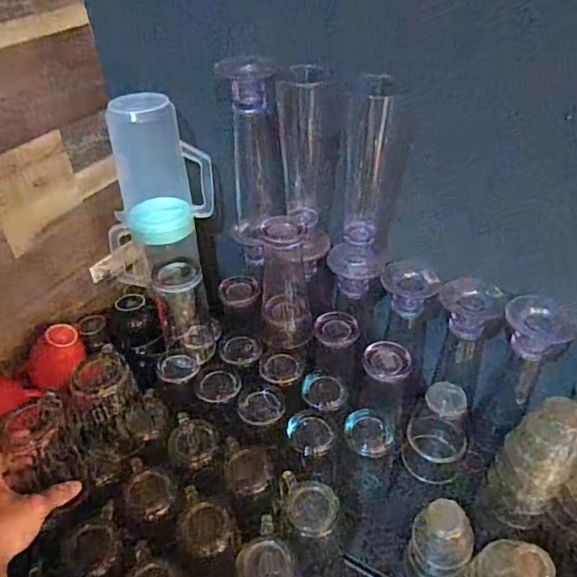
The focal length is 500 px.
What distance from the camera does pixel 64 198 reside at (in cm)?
81.1

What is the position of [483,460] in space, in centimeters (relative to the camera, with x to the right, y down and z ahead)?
(26.8, 23.5, 69.5)

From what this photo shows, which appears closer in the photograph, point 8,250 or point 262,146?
point 262,146

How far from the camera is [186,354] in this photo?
2.280 feet

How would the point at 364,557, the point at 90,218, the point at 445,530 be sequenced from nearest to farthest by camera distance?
1. the point at 445,530
2. the point at 364,557
3. the point at 90,218

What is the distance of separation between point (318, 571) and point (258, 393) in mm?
220

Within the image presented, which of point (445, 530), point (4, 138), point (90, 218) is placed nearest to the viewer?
point (445, 530)

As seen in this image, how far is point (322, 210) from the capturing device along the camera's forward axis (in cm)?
68.6

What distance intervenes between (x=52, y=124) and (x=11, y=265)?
0.221 meters

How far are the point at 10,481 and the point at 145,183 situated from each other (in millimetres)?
442

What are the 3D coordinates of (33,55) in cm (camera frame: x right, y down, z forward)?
(-35.0, -32.1, 68.3)

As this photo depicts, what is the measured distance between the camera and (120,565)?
51.1 cm

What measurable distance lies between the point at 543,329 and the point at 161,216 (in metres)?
0.564

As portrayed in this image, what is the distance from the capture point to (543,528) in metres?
0.636

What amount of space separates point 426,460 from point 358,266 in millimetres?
284

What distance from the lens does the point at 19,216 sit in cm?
75.1

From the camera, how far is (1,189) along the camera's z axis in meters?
0.703

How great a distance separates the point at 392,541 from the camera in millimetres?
640

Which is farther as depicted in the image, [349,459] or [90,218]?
[90,218]

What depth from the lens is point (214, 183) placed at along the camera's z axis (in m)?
0.777

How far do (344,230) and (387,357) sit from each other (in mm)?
174

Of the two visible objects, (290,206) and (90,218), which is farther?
(90,218)

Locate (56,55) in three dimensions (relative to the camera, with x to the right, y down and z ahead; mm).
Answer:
(-330, -333, 708)
